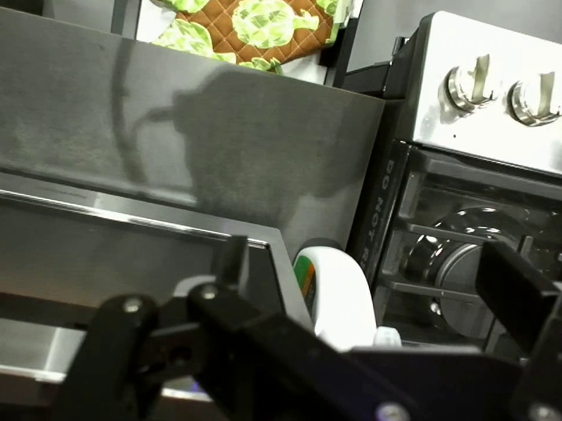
What depth does the camera see the bottle at pixel (343, 292) at (millimetres)? Leave out the unit.
382

What is the distance between the camera and the spot at (337, 178) (millimetres)? Leave out the unit.
486

Is the stove at pixel (499, 161) less than 910mm away from where the picture was taken? True or false?
True

Does the spot at (467, 254) lie farther from the camera than the spot at (398, 341)? True or false?
True

